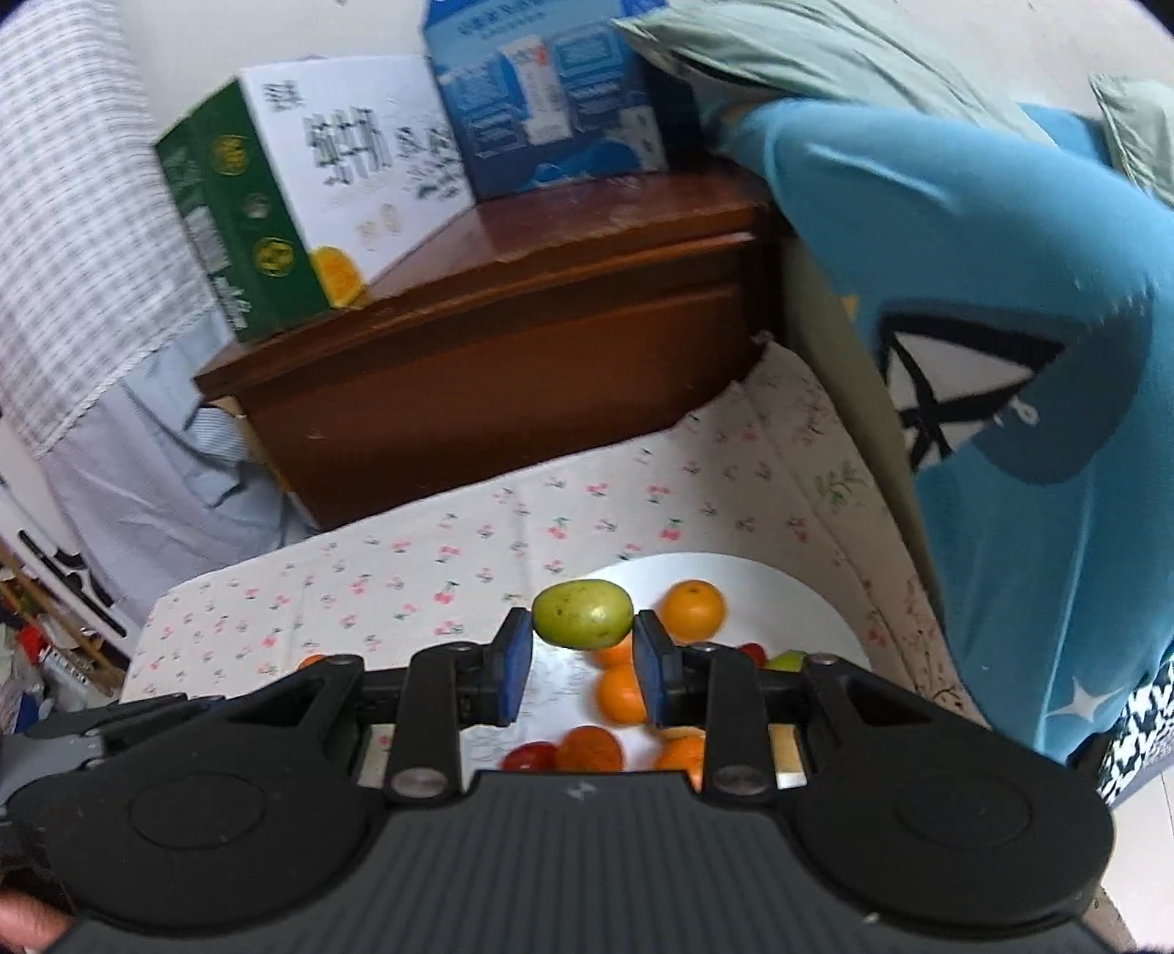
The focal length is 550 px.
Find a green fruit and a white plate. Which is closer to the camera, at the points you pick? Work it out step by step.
Green fruit: pixel (577, 614), depth ≈ 14.2 cm
White plate: pixel (772, 610), depth ≈ 27.3 cm
Compare the depths: 14.2 < 27.3
Closer: green fruit
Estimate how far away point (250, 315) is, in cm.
35.7
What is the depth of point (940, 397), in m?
0.155
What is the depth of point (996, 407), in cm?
12.1
